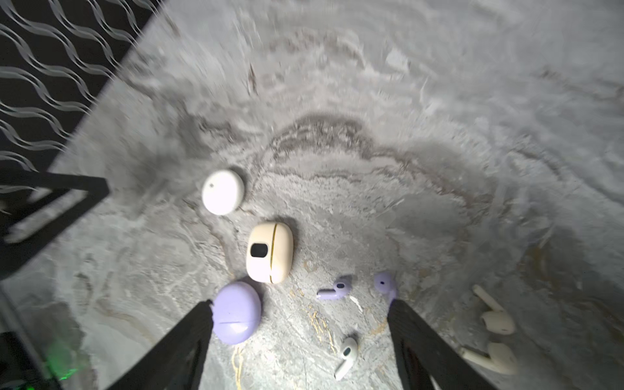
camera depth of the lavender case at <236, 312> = 19.9 cm
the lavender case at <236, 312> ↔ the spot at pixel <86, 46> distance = 53.4 cm
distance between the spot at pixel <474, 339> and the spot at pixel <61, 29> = 68.5 cm
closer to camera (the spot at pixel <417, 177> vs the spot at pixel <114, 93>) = the spot at pixel <417, 177>
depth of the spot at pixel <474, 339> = 16.5 cm
